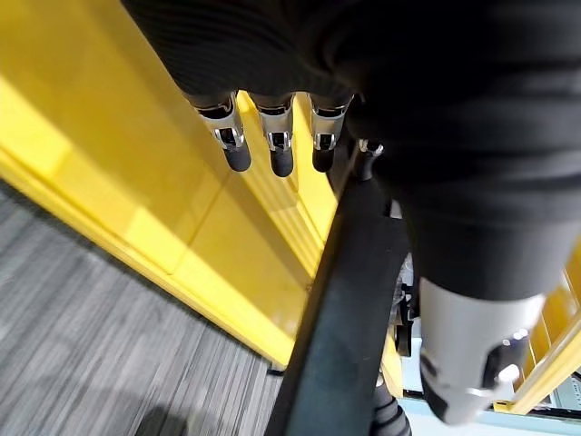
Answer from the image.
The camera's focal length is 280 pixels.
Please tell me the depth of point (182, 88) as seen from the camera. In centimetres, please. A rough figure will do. The depth is 10 centimetres.
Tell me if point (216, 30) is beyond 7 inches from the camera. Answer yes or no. No
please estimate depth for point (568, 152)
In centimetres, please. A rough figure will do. 5 centimetres or so.
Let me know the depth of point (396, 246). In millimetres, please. I'd estimate 138 millimetres.
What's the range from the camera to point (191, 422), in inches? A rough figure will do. Around 31 inches.
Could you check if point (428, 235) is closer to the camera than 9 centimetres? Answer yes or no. Yes
